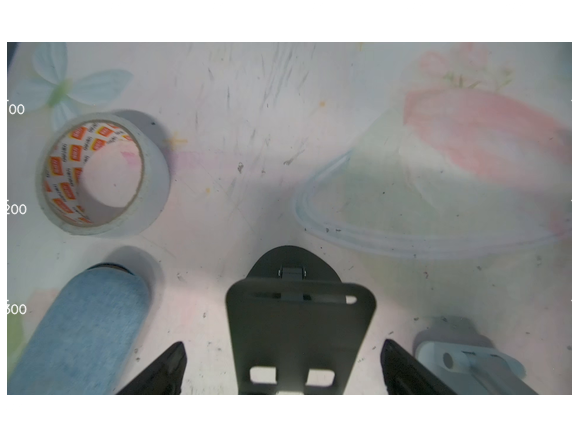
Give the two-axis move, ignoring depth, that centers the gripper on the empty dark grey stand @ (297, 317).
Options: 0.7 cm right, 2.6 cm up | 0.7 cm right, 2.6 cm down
0.7 cm right, 2.6 cm up
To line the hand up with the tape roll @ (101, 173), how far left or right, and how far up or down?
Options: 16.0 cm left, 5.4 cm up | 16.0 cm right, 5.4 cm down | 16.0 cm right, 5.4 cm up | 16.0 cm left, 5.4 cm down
16.0 cm left, 5.4 cm up
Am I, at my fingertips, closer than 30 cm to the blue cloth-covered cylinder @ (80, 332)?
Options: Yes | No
Yes
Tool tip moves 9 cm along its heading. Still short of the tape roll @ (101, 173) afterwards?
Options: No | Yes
Yes
